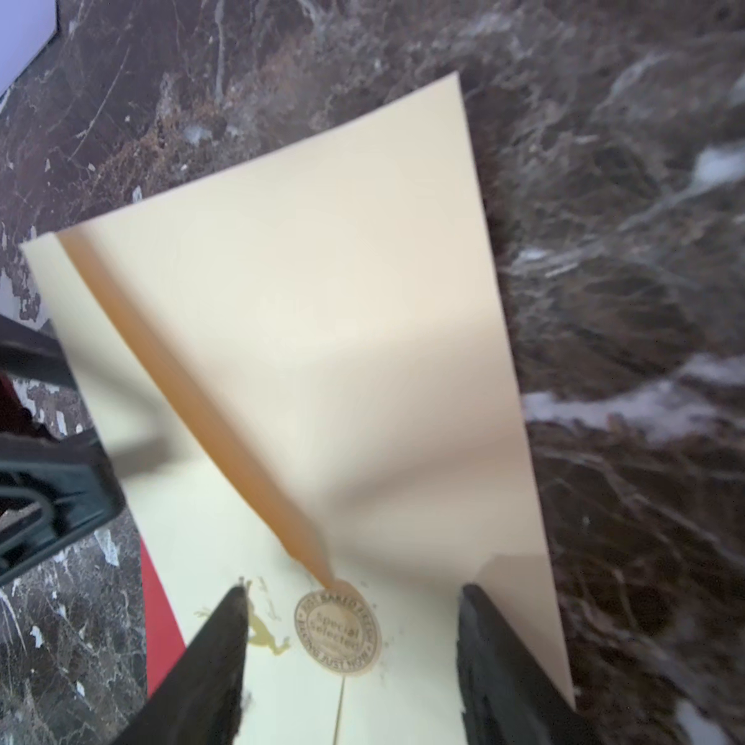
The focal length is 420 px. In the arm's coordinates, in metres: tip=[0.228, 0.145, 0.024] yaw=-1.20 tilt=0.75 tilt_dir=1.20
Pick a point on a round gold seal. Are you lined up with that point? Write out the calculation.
Round gold seal: pixel (336, 627)
Where the gripper would land if lowered vertically: (353, 611)
Offset right in the picture ≈ -0.012 m
Offset up in the picture ≈ -0.012 m
Picture right, in the arm's axes = (cos(yaw), sin(yaw)) = (cos(-1.20), sin(-1.20)) = (0.362, -0.932)
Picture up, in the arm's axes = (-sin(yaw), cos(yaw)) = (0.932, 0.362)
Move = offset right × picture right + offset up × picture up = -0.012 × (0.362, -0.932) + (-0.012) × (0.932, 0.362) = (-0.016, 0.007) m
Target = tip + move = (0.228, 0.145) + (-0.016, 0.007) = (0.212, 0.152) m
Length of the move = √((-0.016)² + 0.007²) = 0.017 m
Lined up (within 0.02 m)? 0.017 < 0.02, so yes
